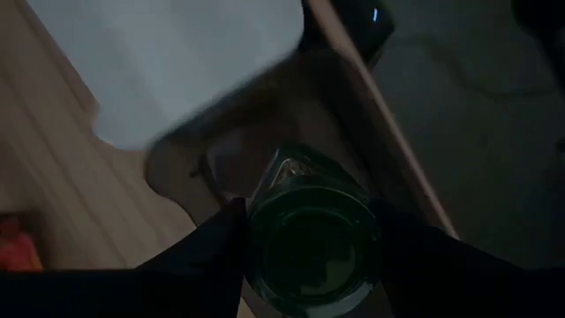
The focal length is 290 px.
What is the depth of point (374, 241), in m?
0.091
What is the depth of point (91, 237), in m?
0.247
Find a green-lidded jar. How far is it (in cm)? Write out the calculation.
Location: (314, 231)
Edge pixels: (249, 230), (380, 230)
Size in the image = 380 − 249 = 131 px
True size ≈ 4.1 cm
Depth = focal length × true size ÷ size in the image = 290 × 4.1 ÷ 131 = 9.1 cm
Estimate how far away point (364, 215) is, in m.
0.087
